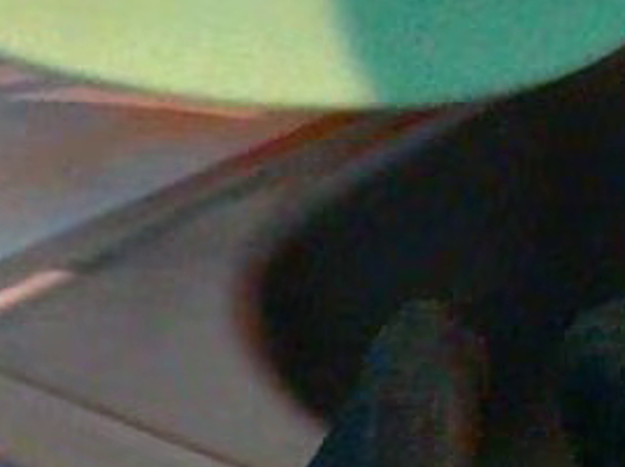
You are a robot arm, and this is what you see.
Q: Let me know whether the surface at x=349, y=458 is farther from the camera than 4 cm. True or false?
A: True
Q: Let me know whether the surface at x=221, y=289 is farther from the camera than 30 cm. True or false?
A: False
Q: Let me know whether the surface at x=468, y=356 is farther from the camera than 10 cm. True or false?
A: False
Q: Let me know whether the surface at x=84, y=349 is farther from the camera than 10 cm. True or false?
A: True
